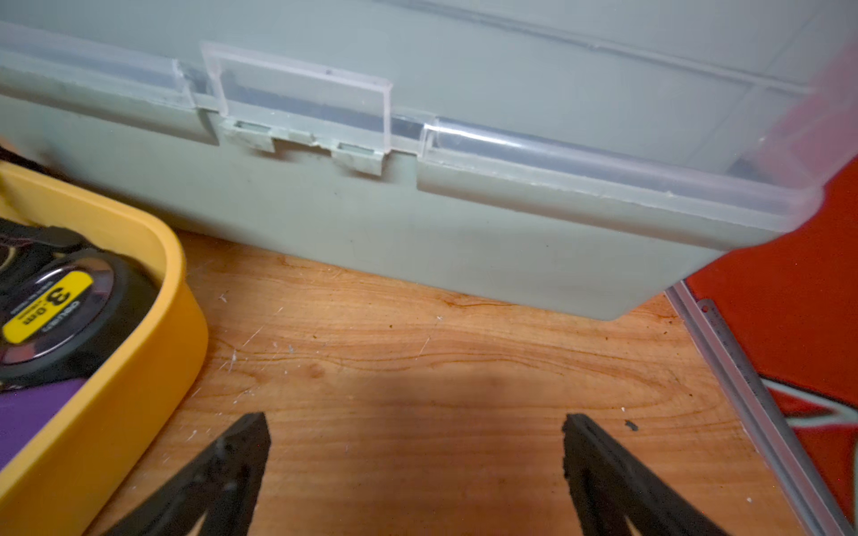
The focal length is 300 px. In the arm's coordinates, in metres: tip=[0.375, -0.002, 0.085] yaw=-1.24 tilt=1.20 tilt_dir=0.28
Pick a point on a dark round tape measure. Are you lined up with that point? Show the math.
Dark round tape measure: at (69, 315)
Spot straight below the gripper: (403, 475)
Error right in the picture ≈ -0.155 m
Error up in the picture ≈ 0.046 m
Picture right, in the arm's axes = (cos(yaw), sin(yaw)) = (cos(-1.24), sin(-1.24)) = (0.325, -0.946)
Picture up, in the arm's axes = (-sin(yaw), cos(yaw)) = (0.946, 0.325)
Move = error right · picture right + error up · picture up = -0.155 · (0.325, -0.946) + 0.046 · (0.946, 0.325) = (-0.007, 0.162) m
Goal = tip + move = (0.375, -0.002) + (-0.007, 0.162) = (0.368, 0.160) m
Distance to move = √((-0.007)² + 0.162²) = 0.162 m
Lined up (within 0.02 m)? 0.162 ≥ 0.02, so no
